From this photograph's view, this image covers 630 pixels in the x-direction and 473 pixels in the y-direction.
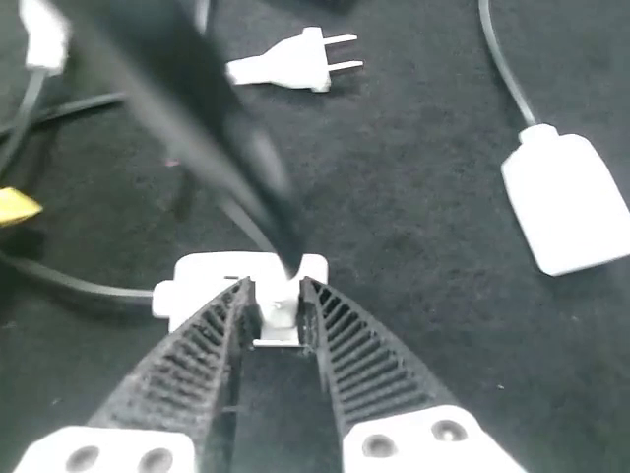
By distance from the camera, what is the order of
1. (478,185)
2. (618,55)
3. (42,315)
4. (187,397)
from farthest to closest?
(618,55), (478,185), (42,315), (187,397)

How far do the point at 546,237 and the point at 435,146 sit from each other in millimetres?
56

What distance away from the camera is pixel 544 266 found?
17.2 centimetres

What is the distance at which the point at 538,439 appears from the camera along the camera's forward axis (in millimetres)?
159

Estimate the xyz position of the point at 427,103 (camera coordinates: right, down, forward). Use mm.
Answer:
(51, -54, 194)

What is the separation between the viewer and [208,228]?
172mm

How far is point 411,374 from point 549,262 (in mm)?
105

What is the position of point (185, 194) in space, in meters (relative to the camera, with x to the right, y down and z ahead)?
(-0.048, -0.014, 0.175)

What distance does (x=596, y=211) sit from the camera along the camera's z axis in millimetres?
163

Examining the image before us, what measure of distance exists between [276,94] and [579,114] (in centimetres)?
13.4

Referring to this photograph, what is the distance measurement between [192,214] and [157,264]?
0.023 metres

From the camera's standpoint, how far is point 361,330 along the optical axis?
0.347ft

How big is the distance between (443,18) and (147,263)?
0.170m

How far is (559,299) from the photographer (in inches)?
6.84

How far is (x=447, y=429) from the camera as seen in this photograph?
7.9 centimetres

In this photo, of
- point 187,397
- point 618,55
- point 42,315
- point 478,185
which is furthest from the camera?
point 618,55

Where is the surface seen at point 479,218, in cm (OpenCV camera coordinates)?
(6.9, -0.5, 18.1)

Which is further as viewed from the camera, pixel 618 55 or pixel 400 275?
pixel 618 55

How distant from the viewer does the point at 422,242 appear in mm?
176

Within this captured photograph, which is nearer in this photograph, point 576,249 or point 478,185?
point 576,249

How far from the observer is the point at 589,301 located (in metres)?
0.174

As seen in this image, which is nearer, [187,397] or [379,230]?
[187,397]

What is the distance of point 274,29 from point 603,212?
152mm
